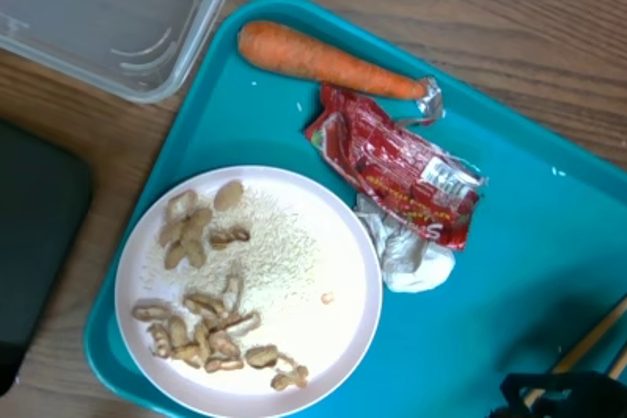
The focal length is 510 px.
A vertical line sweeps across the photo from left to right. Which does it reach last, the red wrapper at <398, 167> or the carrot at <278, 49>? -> The red wrapper
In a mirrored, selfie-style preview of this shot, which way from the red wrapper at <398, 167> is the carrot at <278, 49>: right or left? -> Right
